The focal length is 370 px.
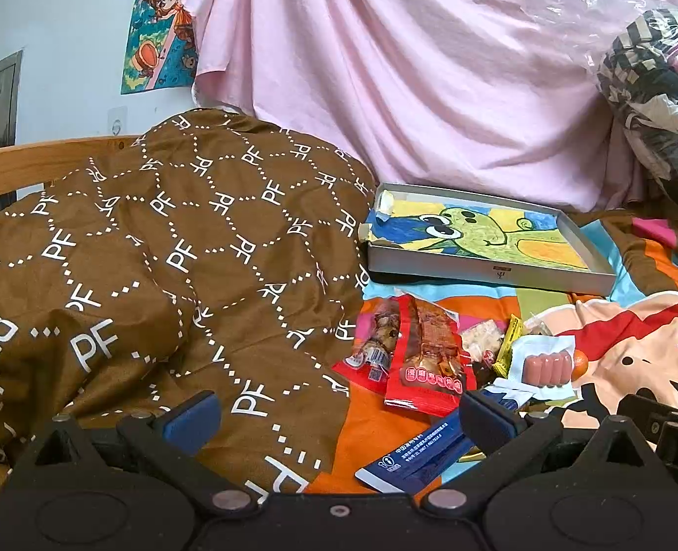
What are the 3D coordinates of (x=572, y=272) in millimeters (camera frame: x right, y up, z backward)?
(303, 10, -409)

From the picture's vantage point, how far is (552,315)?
0.403m

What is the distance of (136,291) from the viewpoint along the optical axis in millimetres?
245

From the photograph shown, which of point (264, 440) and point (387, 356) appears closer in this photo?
point (264, 440)

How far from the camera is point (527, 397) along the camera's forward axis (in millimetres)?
266

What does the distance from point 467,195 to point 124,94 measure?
81.8cm

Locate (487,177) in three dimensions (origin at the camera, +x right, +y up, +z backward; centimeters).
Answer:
(27.6, 18.7, -63.5)

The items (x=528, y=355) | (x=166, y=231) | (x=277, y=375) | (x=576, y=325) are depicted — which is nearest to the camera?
(x=277, y=375)

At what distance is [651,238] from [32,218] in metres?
0.843

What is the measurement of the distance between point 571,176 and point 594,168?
79mm

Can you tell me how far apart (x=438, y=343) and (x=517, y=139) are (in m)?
0.520

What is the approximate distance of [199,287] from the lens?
0.355 meters

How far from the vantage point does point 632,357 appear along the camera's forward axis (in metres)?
0.310

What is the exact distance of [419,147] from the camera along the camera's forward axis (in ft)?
2.087

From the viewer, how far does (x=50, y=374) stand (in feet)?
0.538

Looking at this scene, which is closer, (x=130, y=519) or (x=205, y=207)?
(x=130, y=519)

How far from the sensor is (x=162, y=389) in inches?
9.31

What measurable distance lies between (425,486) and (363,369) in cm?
13.9

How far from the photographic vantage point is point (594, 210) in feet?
2.046

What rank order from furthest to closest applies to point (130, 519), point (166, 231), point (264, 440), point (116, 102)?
1. point (116, 102)
2. point (166, 231)
3. point (264, 440)
4. point (130, 519)

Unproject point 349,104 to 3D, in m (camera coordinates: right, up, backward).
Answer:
(0.018, 0.307, -0.611)

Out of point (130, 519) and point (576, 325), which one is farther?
point (576, 325)

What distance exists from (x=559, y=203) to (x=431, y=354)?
1.711 feet
